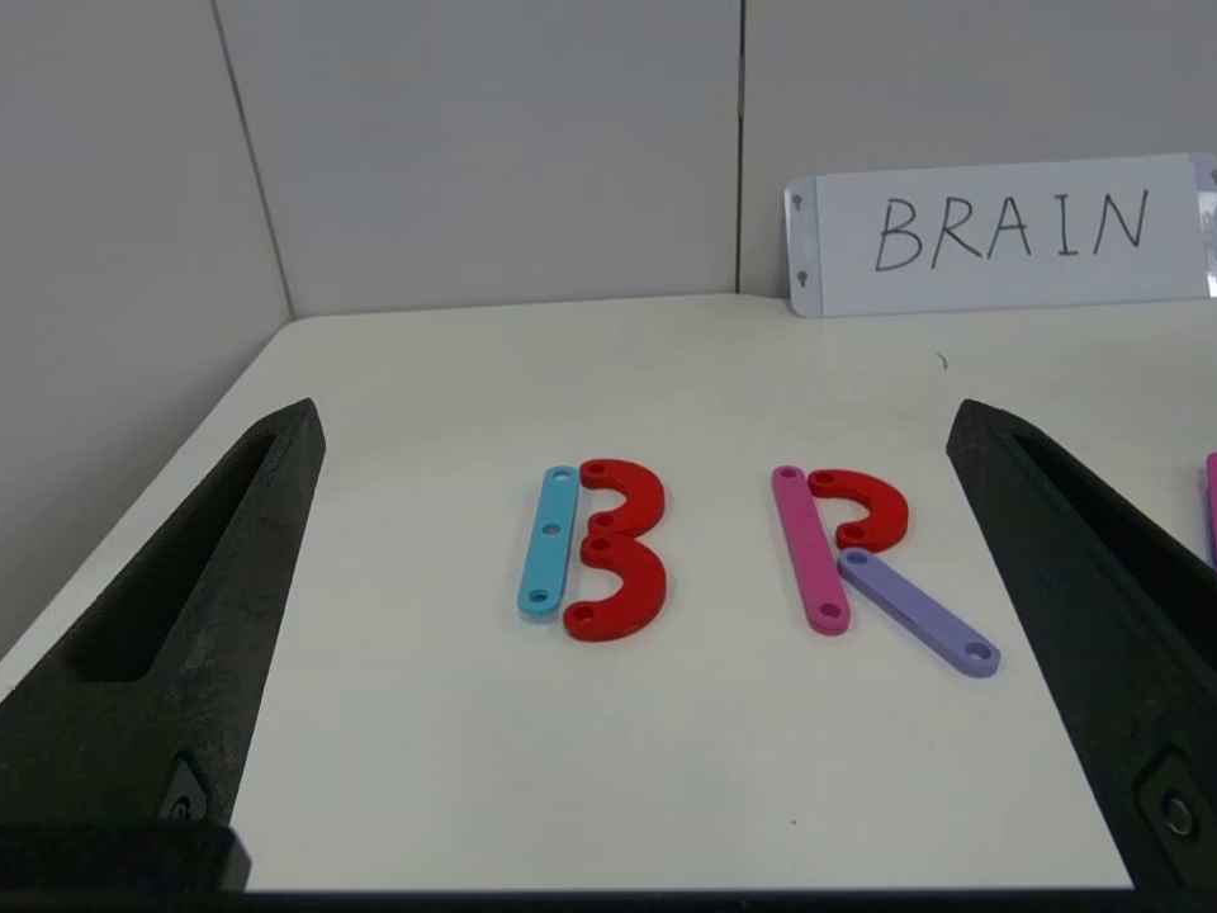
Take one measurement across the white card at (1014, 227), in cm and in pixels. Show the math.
Actual size ≈ 11.1 cm
Edges: (1011, 165), (1018, 306)
Apparent size = √((1018 − 1011)² + (306 − 165)²) = 141 px
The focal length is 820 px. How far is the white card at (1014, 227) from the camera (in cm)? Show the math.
Distance = focal length × actual size / apparent size = 820 × 11.1 / 141 = 64.6 cm
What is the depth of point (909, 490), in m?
0.437
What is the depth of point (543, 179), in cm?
66.7
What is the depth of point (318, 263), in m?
0.707
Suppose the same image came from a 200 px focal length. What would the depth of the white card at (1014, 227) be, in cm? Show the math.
Distance = focal length × actual size / apparent size = 200 × 11.1 / 141 = 15.7 cm
